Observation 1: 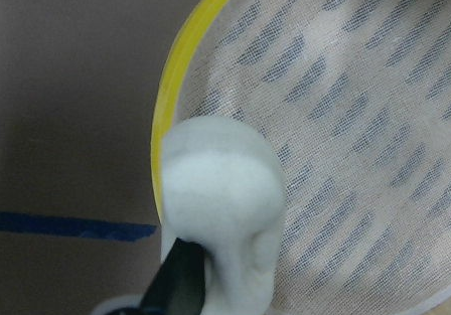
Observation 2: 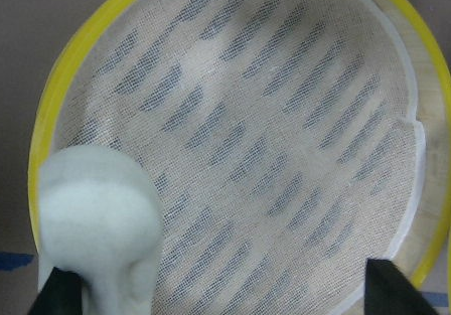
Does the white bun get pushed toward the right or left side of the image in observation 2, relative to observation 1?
left

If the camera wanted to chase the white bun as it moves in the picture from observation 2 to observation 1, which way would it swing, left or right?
right

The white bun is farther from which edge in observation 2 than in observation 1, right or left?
right

